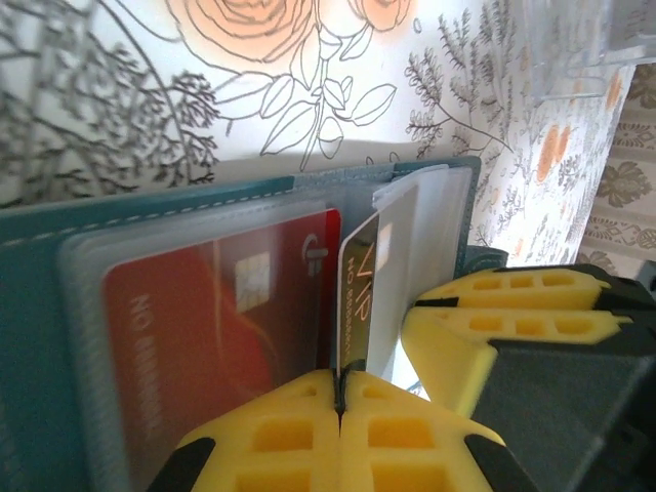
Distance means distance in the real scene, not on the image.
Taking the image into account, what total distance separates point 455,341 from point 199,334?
77 millimetres

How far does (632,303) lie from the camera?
0.122 meters

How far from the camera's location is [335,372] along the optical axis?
0.290 feet

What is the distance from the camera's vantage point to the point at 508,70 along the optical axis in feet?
0.566

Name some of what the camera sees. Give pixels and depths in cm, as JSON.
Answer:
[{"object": "red card", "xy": [205, 327], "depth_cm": 6.9}, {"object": "dark vip card", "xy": [356, 298], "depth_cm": 9.2}]

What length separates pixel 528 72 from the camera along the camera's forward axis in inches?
7.56

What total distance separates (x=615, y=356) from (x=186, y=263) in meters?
0.100

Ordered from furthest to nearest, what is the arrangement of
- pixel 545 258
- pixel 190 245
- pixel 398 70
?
1. pixel 545 258
2. pixel 398 70
3. pixel 190 245

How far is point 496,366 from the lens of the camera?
0.354 ft

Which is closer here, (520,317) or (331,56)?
(331,56)

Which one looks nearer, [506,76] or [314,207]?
[314,207]

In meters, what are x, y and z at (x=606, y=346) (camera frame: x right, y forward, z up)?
(0.069, 0.100, -0.025)

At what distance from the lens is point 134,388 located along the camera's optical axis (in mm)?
61

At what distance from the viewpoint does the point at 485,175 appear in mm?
188

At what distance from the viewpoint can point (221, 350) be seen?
73mm

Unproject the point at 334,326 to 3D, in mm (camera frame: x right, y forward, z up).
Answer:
(1, 97, -19)

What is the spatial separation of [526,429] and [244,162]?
104mm

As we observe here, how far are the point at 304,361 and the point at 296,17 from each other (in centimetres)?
7.4
